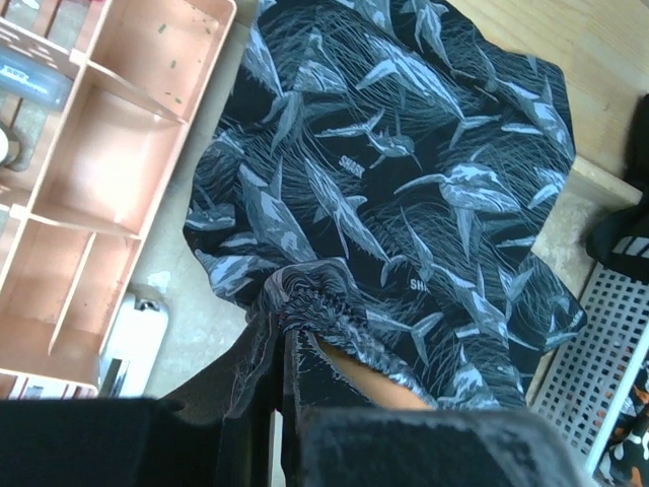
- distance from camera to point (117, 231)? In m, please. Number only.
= 0.256
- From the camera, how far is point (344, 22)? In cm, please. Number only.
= 29.1
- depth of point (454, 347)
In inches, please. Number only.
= 14.2
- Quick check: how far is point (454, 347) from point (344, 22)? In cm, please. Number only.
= 25.9
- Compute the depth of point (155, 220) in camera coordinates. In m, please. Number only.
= 0.314
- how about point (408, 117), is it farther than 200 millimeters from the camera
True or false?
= True
